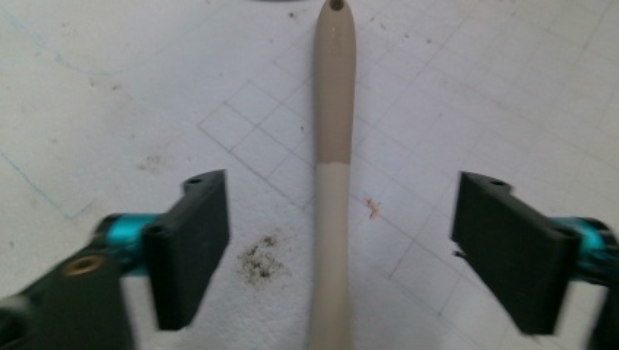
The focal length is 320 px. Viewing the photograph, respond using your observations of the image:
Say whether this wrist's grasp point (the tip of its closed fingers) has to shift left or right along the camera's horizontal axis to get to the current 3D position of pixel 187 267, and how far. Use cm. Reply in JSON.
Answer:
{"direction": "left", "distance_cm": 3.7}

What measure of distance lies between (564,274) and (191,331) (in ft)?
0.397

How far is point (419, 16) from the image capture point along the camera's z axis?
0.209 m

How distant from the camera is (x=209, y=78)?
180 mm

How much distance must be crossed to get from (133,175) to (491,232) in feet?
0.491

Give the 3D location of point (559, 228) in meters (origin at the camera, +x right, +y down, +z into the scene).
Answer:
(0.053, 0.011, 0.066)

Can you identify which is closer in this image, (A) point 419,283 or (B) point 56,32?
(A) point 419,283

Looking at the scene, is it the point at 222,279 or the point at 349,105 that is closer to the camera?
the point at 222,279

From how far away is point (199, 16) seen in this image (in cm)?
20.2

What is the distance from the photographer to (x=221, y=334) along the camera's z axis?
123 millimetres

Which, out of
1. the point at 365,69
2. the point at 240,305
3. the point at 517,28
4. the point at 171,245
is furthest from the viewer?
the point at 517,28

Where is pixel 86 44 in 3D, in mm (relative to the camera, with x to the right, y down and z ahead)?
(-133, -78, 188)

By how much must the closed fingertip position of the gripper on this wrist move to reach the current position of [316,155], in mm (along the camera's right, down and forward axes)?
(-6, -17, 46)

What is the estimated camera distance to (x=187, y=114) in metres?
0.168

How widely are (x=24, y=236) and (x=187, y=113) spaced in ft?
0.295

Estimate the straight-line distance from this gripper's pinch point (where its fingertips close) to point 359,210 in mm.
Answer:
38

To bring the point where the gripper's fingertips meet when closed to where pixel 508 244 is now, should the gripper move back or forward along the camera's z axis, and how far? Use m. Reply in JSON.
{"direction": "back", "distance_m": 0.038}

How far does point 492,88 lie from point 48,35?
0.266 m

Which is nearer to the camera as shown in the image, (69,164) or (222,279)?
(222,279)

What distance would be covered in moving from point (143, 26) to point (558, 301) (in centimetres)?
23.5

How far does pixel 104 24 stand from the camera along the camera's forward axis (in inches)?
7.73

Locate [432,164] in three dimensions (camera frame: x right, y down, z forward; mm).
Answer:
(62, -5, 159)

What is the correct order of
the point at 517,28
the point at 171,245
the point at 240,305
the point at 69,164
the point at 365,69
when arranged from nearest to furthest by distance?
the point at 171,245
the point at 240,305
the point at 69,164
the point at 365,69
the point at 517,28

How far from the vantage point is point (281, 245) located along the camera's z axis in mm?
139

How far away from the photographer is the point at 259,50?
0.190 meters

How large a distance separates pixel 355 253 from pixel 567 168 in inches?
4.73

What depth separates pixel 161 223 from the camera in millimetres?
69
